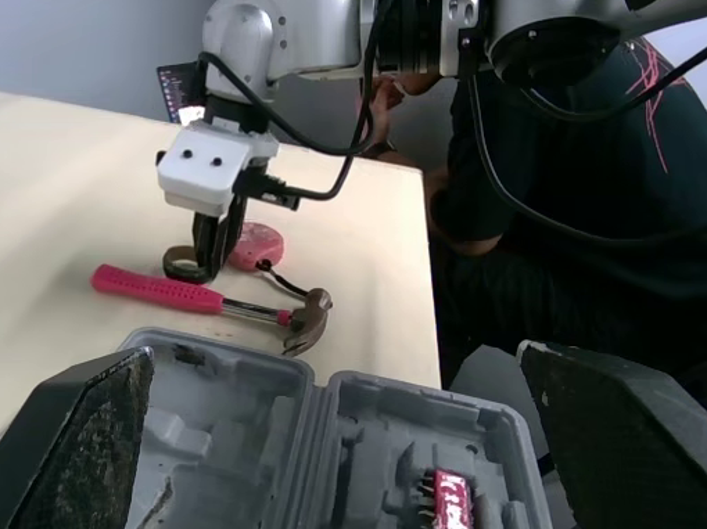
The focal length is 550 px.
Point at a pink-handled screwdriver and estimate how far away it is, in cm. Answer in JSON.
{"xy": [162, 291], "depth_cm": 40.1}
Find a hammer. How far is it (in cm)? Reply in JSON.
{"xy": [307, 323], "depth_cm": 38.5}
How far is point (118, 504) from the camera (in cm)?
8.2
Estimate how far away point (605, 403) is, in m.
0.075
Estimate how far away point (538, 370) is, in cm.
9.8
